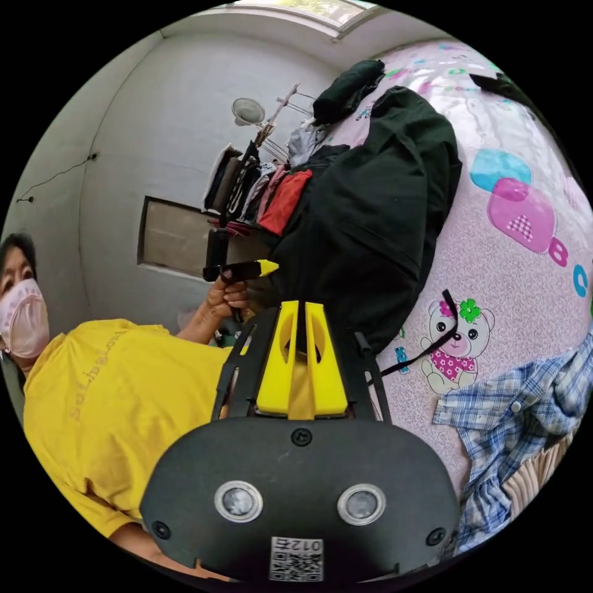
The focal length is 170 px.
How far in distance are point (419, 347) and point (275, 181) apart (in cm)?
105.3

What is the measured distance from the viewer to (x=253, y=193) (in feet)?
2.90

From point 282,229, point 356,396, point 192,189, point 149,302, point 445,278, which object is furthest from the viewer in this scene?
point 149,302

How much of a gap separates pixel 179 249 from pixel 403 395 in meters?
2.59

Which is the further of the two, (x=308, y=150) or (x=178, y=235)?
(x=178, y=235)

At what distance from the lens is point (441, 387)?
193mm

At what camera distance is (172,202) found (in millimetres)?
1552

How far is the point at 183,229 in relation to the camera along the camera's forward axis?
1.80 meters

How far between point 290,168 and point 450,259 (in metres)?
1.35

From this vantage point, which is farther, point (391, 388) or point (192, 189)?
point (192, 189)

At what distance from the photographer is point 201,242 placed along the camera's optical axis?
2005mm

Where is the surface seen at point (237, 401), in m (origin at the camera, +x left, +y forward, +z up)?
(0.022, 0.057, -0.038)

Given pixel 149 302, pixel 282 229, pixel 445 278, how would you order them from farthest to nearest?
pixel 149 302 > pixel 282 229 > pixel 445 278

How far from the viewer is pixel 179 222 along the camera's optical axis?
172.8cm

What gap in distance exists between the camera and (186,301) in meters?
2.34

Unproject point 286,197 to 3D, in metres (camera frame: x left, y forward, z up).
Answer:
(0.046, 0.710, 0.472)

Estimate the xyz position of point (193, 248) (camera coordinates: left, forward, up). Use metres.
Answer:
(1.380, 2.009, 0.712)

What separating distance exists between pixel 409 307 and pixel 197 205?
2.28 meters

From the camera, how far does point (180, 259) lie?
2.04 m

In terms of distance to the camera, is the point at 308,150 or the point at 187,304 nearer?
the point at 308,150

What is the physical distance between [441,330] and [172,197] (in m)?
2.47

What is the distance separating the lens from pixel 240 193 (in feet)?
2.85

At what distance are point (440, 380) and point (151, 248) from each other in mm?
2792
